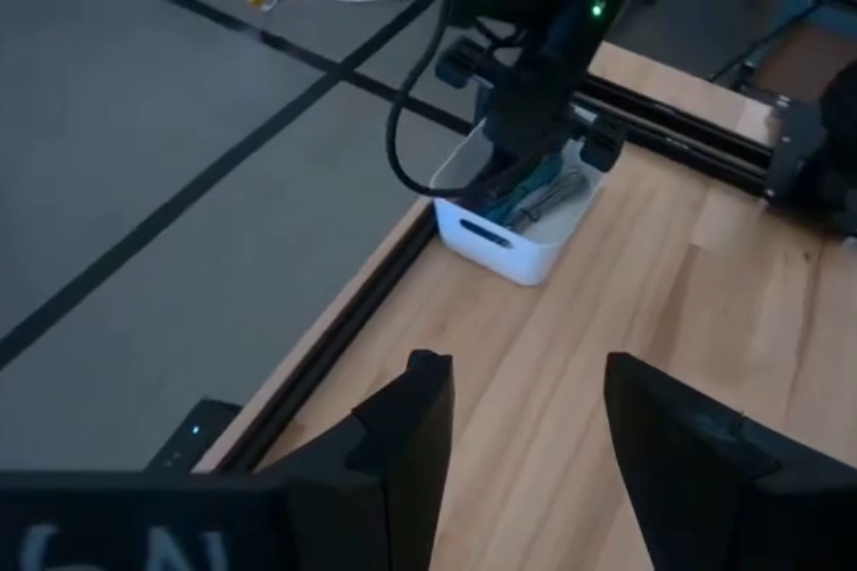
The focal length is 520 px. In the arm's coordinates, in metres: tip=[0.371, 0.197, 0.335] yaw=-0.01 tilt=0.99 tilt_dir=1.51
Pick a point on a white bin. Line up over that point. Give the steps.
White bin: pixel (518, 256)
Going straight down, the gripper lands: below the image
Offset right in the image ≈ 0.033 m
Offset up in the image ≈ 0.265 m
Image right, in the arm's axes = (cos(yaw), sin(yaw)) = (cos(-0.01), sin(-0.01)) = (1.000, -0.010)
Image up, in the arm's axes = (-sin(yaw), cos(yaw)) = (0.010, 1.000)
Move = offset right * image right + offset up * image up = 0.033 * (1.000, -0.010) + 0.265 * (0.010, 1.000) = (0.036, 0.265) m
Target = tip + move = (0.371, 0.197) + (0.036, 0.265) = (0.407, 0.462) m
Length of the move = sqrt(0.036^2 + 0.265^2) = 0.267 m
Already lined up (within 0.02 m)? 0.267 >= 0.02, so no
